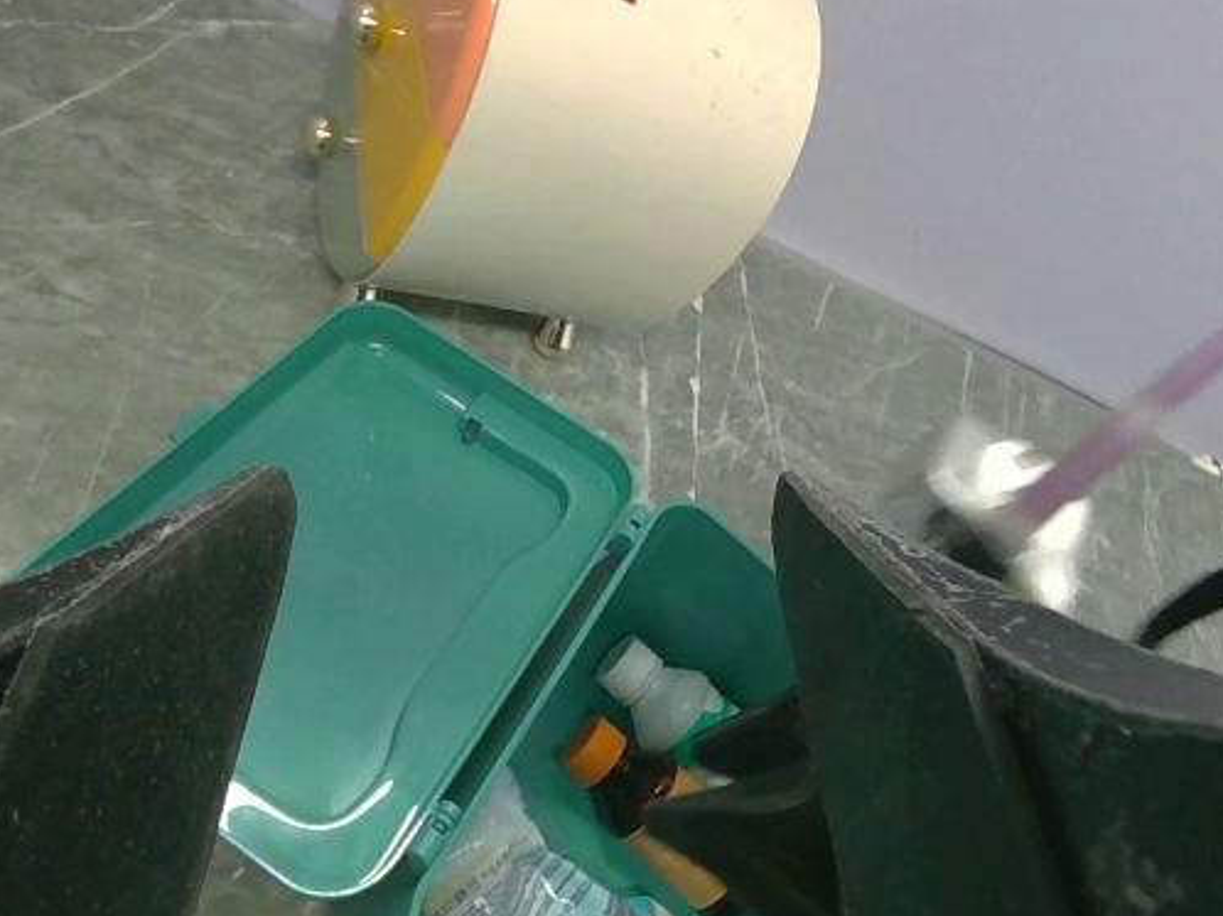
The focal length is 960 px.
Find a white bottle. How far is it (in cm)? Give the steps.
Position in the image: (671, 703)
Opposite edges: (634, 732), (682, 670)
Size in pixels = √((682 - 634)² + (732 - 670)²) = 78 px
Actual size ≈ 3.8 cm
Depth = focal length · actual size / size in pixels = 960 · 3.8 / 78 = 46.8 cm
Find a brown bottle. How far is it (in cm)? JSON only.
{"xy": [622, 777], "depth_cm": 43.2}
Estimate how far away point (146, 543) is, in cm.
11.0
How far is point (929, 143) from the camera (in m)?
0.697
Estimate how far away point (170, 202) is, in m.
0.521
